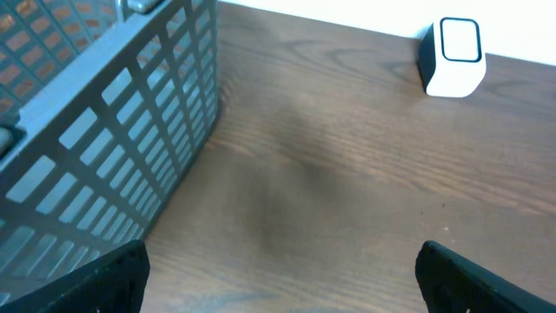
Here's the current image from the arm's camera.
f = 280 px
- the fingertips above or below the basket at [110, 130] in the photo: Below.
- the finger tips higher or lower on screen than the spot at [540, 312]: Higher.
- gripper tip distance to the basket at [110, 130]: 160 millimetres.
